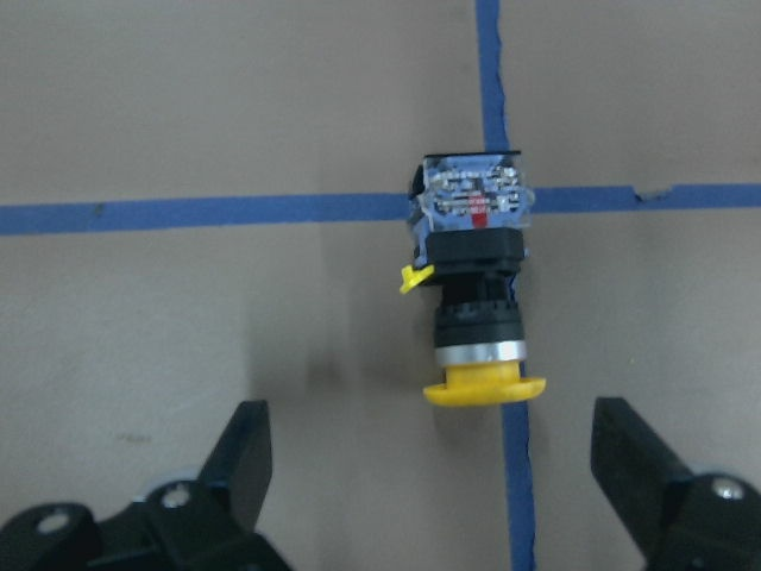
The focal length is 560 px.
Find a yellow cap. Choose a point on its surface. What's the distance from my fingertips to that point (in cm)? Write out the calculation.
Where the fingertips would meet: pixel (430, 419), depth ≈ 15.9 cm
Yellow cap: pixel (477, 383), depth ≈ 16.8 cm
Ahead = object depth - fingertip depth = 16.8 - 15.9 = 0.9 cm
Right of the fingertips ≈ 1.5 cm
Down from the fingertips ≈ -0.9 cm
Total distance = √(ahead² + right² + down²) = √(0.9² + 1.5² + (-0.9)²) = 2.0 cm
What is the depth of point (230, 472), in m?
0.11
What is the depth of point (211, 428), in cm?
18.3
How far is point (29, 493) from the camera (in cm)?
17.3
